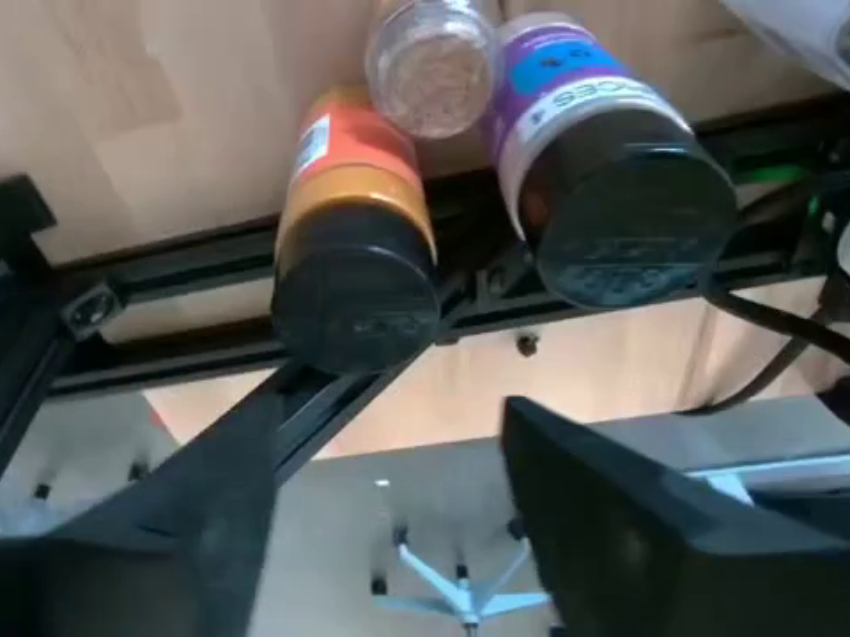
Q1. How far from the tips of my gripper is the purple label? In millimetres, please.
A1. 125 millimetres

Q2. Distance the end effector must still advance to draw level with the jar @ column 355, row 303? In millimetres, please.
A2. 50 millimetres

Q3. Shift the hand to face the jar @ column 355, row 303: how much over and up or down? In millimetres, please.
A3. 7 millimetres left, then 7 millimetres up

